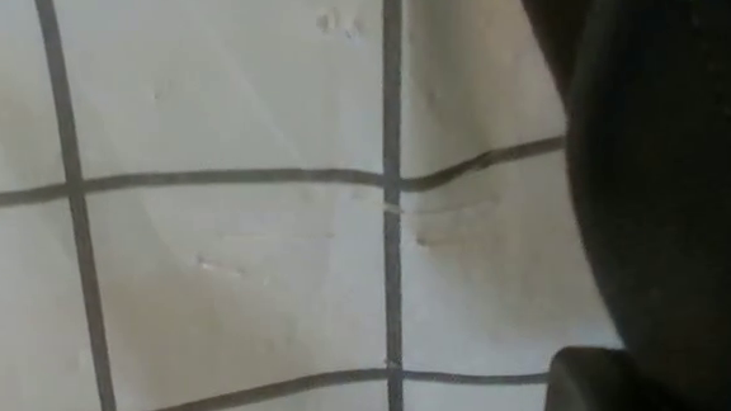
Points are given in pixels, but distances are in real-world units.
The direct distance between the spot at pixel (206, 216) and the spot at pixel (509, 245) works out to 4.8 cm.
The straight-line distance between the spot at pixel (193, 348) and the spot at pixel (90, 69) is 5.0 cm.
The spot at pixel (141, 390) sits 18.7 cm from the camera.
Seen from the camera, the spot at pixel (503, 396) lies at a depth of 19.7 cm.
